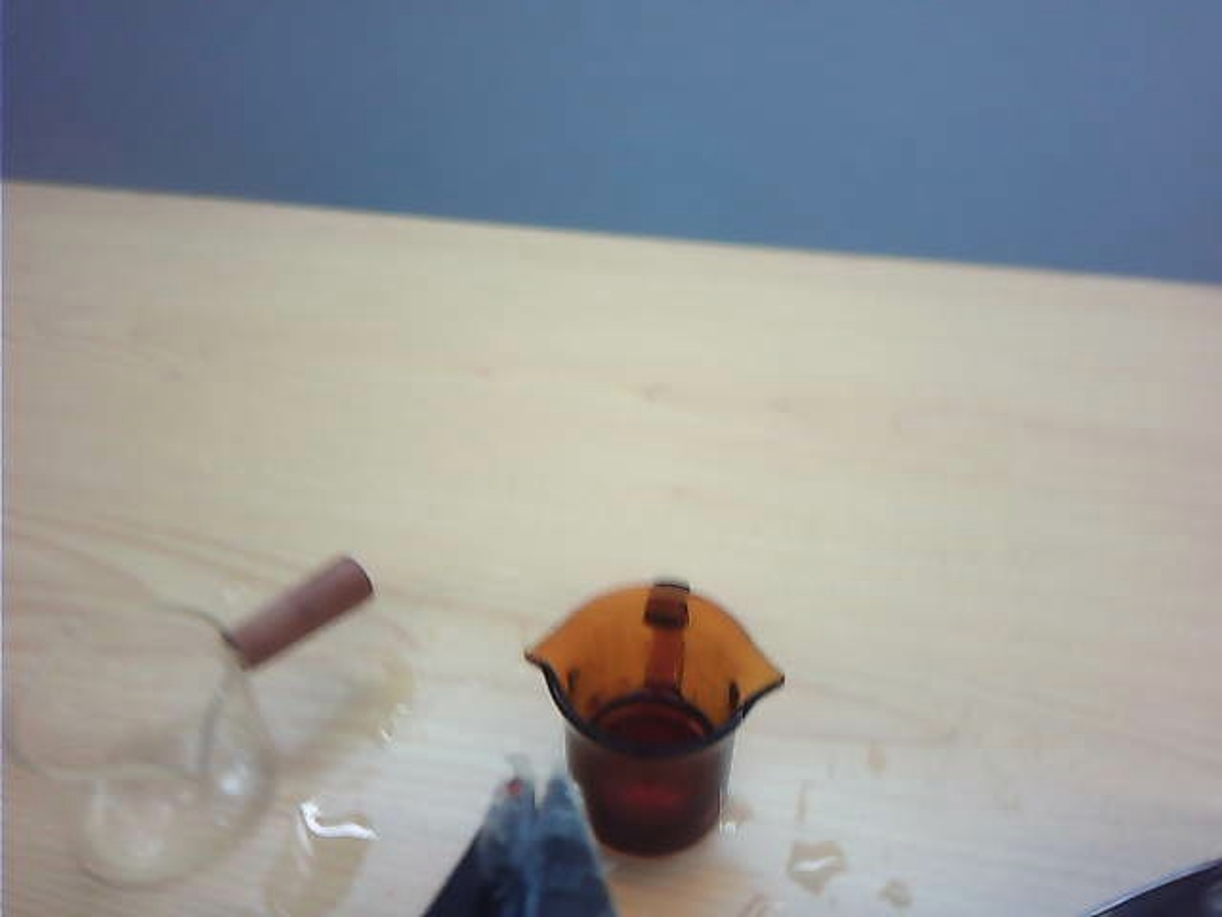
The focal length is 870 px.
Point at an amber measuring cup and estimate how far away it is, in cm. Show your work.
Pixel: (655, 677)
Edges: (623, 589), (715, 821)
Apparent size = √((715 − 623)² + (821 − 589)²) = 250 px
True size ≈ 7.4 cm
Distance from the camera = focal length × true size ÷ apparent size = 870 × 7.4 ÷ 250 = 25.8 cm
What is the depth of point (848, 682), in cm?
31.1
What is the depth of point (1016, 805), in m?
0.274
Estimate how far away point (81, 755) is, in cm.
28.6
